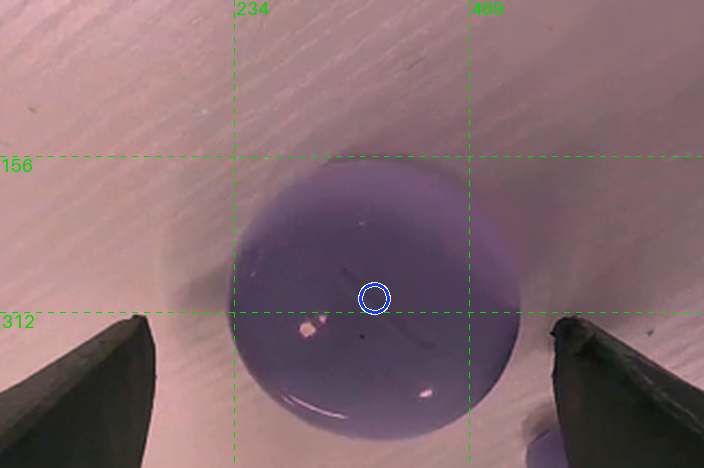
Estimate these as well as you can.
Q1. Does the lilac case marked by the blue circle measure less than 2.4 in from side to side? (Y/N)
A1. Y

